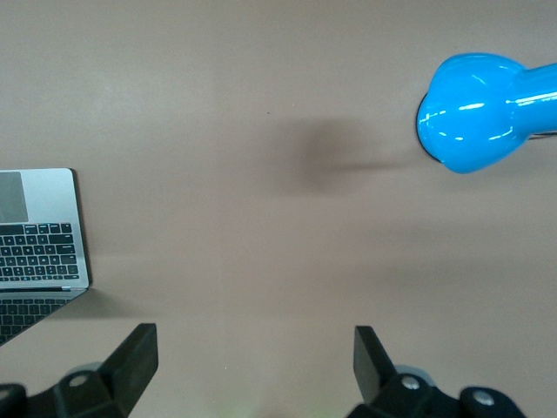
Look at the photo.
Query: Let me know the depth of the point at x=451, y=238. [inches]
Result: I'd estimate 23.0 inches.
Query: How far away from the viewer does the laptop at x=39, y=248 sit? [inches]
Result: Approximately 22.6 inches.
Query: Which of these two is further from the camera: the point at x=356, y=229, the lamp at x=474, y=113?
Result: I think the point at x=356, y=229.
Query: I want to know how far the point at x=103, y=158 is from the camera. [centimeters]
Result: Depth: 55.4 centimeters.
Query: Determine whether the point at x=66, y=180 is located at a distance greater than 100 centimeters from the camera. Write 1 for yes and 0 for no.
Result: 0
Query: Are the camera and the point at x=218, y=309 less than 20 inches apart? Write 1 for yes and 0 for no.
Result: 0
